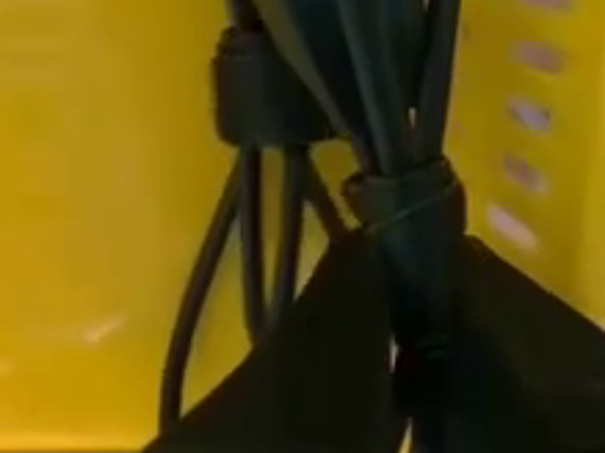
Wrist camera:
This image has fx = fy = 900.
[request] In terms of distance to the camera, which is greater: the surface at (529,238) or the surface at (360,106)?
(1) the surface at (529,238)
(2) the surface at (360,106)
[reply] 1
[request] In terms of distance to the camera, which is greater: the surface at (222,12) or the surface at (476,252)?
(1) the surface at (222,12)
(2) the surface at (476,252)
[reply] 1
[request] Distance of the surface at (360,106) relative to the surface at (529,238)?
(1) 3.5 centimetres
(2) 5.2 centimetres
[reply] 1
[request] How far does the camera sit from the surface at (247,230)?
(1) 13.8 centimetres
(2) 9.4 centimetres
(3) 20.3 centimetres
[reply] 1
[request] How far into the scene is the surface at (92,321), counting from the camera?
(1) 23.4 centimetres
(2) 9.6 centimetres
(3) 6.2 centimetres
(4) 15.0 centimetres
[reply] 4
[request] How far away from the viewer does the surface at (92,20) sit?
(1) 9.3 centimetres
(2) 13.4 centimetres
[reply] 2
